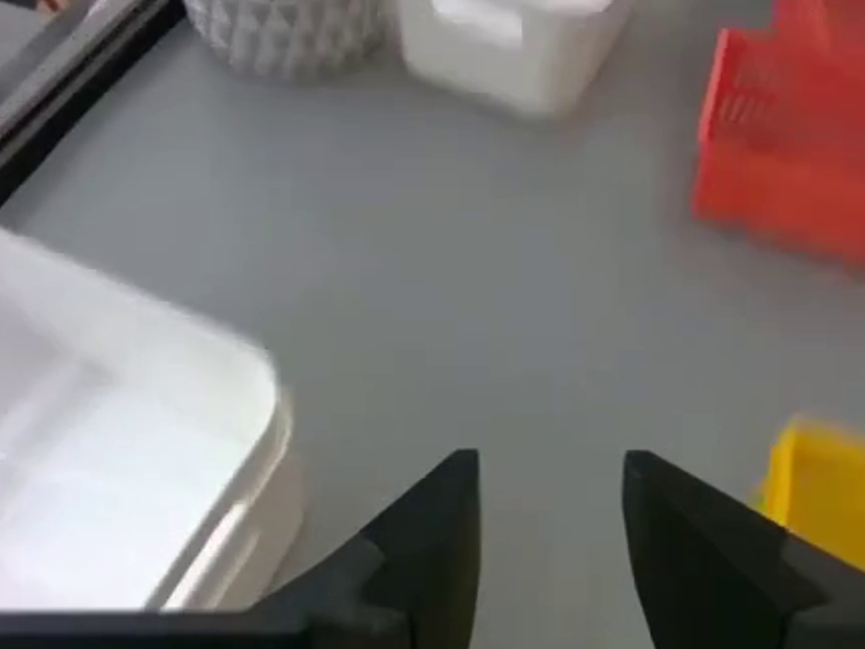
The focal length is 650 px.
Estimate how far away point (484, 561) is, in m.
0.305
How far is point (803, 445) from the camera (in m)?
0.276
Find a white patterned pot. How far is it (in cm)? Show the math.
Pixel: (292, 37)
Endpoints: (205, 38), (382, 38)
Size in the image = 382 - 205 = 177 px
Physical size: about 11.2 cm
Depth = focal length * physical size / size in the image = 650 * 11.2 / 177 = 41.1 cm
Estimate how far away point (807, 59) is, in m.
0.393
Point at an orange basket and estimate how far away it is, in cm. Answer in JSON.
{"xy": [839, 157], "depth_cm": 42.4}
